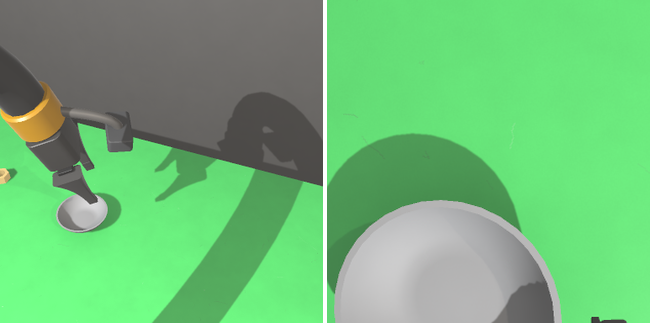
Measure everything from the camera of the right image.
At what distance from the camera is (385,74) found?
0.848ft

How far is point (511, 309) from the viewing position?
0.822ft

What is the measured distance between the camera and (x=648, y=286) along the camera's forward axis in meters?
0.24

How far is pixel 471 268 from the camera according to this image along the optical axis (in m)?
0.25

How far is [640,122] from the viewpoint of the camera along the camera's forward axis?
0.24 metres

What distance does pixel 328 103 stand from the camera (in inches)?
10.43

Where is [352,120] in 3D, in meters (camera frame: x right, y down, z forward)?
(-0.065, -0.020, 0.263)

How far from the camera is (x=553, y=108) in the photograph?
0.24m

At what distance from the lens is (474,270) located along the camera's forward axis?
253 mm

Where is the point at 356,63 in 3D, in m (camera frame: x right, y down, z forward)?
(-0.063, -0.047, 0.261)

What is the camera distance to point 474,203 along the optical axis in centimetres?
25.5
